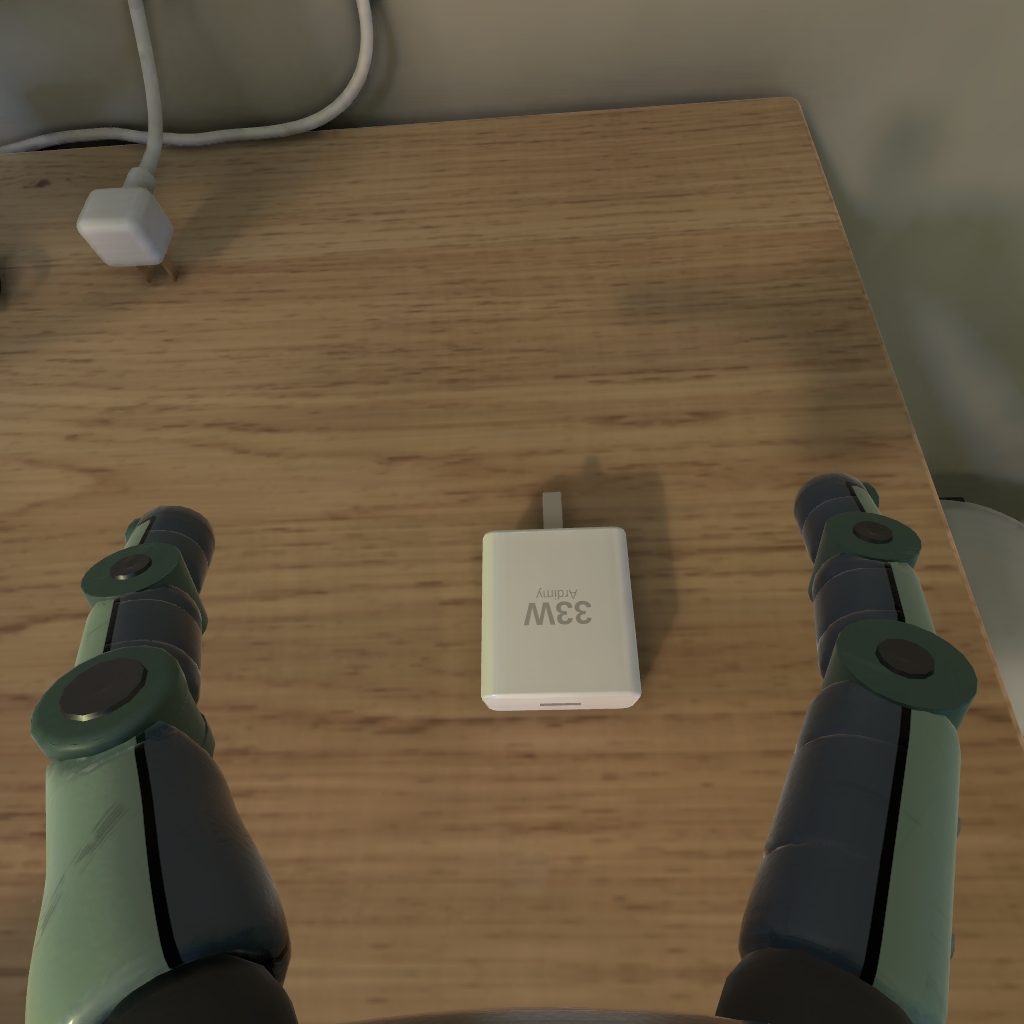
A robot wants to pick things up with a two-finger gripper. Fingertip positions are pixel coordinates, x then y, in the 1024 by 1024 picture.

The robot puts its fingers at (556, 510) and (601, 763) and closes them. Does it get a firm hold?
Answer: Yes

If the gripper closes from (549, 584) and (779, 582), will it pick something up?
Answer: No

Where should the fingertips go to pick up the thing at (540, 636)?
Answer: [[456, 627], [661, 623]]

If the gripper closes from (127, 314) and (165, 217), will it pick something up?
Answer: Yes

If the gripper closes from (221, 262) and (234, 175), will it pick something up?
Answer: No

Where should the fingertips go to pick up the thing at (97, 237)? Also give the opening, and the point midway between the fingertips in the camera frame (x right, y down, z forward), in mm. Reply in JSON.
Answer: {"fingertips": [[101, 265], [204, 260]], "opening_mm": 49, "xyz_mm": [-167, -115, 279]}

